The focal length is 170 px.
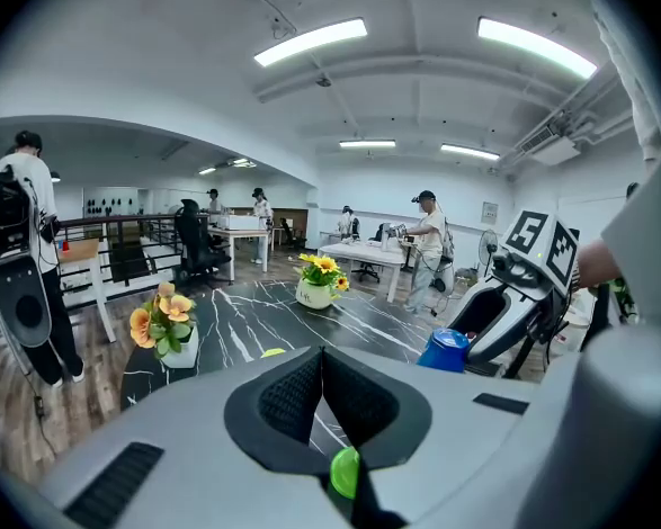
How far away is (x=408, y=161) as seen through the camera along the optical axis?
429.6 centimetres

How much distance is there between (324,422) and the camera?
0.661 feet

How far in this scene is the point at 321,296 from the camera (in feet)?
1.77

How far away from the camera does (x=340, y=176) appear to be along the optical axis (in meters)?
5.06

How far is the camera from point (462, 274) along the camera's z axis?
4.18 metres

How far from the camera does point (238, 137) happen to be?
98.48 inches

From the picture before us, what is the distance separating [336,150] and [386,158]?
1555mm

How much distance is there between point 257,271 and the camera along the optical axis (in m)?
3.15

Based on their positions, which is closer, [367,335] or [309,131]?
[367,335]

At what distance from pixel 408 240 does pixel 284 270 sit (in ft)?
10.88

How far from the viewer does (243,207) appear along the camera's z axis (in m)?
5.81

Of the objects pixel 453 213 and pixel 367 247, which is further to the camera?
pixel 453 213

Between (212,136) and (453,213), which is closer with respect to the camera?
(212,136)

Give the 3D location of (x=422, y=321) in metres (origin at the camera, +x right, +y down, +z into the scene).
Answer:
(0.322, 0.197, 0.541)

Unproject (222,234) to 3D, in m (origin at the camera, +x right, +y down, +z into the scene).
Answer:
(-1.722, -0.481, 2.405)

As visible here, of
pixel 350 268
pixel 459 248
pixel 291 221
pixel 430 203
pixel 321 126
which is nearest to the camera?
pixel 430 203

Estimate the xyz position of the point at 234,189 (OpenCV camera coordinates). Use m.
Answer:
(-3.715, -2.955, 5.771)

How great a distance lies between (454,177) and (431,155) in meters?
0.88

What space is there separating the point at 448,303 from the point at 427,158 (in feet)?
13.22

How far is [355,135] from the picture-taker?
3672 mm

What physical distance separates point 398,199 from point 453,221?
66.75 inches

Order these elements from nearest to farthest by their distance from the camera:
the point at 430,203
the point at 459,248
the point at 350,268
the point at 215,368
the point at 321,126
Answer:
the point at 215,368
the point at 430,203
the point at 350,268
the point at 321,126
the point at 459,248

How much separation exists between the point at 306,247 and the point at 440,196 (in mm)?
4454
